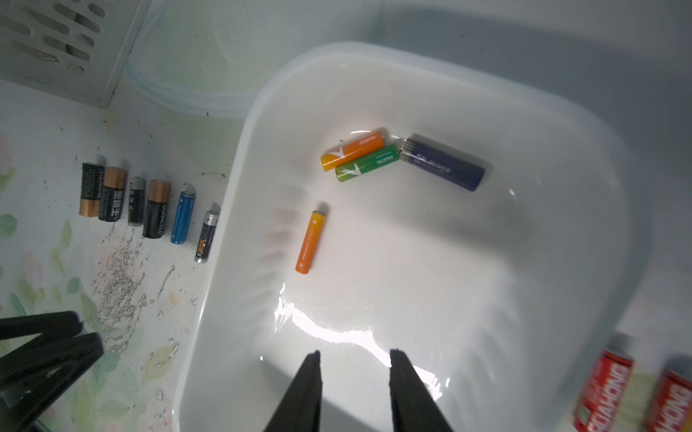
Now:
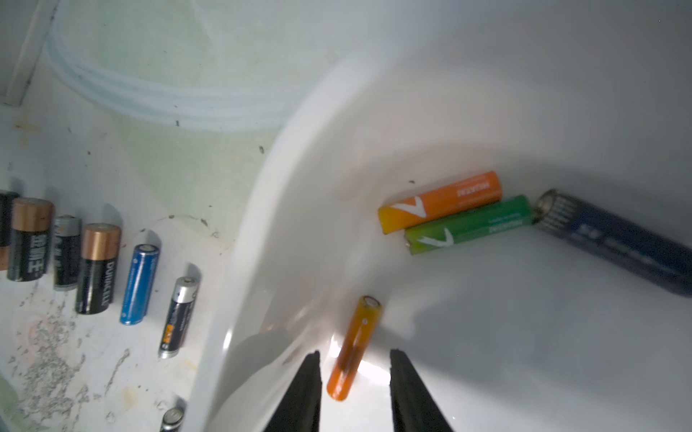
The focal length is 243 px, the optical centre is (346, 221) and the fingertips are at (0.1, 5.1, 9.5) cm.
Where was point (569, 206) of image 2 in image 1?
[411, 144]
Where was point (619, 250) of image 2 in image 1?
[436, 166]
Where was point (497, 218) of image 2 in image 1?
[380, 155]
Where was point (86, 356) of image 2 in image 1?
[145, 273]
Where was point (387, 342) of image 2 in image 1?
[330, 234]
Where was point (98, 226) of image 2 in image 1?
[157, 180]
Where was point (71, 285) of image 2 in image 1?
[138, 223]
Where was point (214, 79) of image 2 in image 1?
[229, 86]
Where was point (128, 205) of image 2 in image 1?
[175, 168]
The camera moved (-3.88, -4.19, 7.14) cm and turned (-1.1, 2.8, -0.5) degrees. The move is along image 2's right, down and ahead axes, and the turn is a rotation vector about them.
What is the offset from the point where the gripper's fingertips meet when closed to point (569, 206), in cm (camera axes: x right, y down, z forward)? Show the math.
In image 1: (411, 144)
Lens distortion: small
With the camera's turn undone = (411, 144) rotated by (1.1, -2.8, 0.5) degrees = (399, 140)
Shift in x = 399 - 569 = -170 px
Pixels from centre = 399 - 346 = 53 px
Depth = (focal length * move right - pixels from centre * move ahead) / shift = (243 * (-3.88) - 53 * 7.14) / (-170) = (-942.84 - 378.42) / (-170) = -1321.26 / (-170) = 7.8 cm
Right of the camera = (x - centre x) * depth / focal length = (569 - 346) * 7.8 / 243 = 7.2 cm
Down from the camera = (y - centre y) * depth / focal length = (206 - 221) * 7.8 / 243 = -0.5 cm
Offset = (right, down, depth) - fingertips = (7.2, -0.5, 7.8) - (0.1, 5.1, 9.5) = (7.1, -5.6, -1.7) cm
If I closed now, would that point be between the fingertips? no
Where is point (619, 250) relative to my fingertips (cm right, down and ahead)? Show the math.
In image 1: (436, 166)
Lens distortion: small
With the camera's turn undone = (436, 166) rotated by (1.1, -2.8, 0.5) degrees = (424, 163)
Shift in x = 424 - 619 = -195 px
Pixels from centre = 424 - 346 = 78 px
Depth = (focal length * move right - pixels from centre * move ahead) / shift = (243 * (-3.88) - 78 * 7.14) / (-195) = (-942.84 - 556.92) / (-195) = -1499.76 / (-195) = 7.7 cm
Right of the camera = (x - centre x) * depth / focal length = (619 - 346) * 7.7 / 243 = 8.7 cm
Down from the camera = (y - centre y) * depth / focal length = (250 - 221) * 7.7 / 243 = 0.9 cm
Offset = (right, down, depth) - fingertips = (8.7, 0.9, 7.7) - (0.1, 5.1, 9.5) = (8.6, -4.2, -1.8) cm
If I closed now, would that point be between the fingertips? no
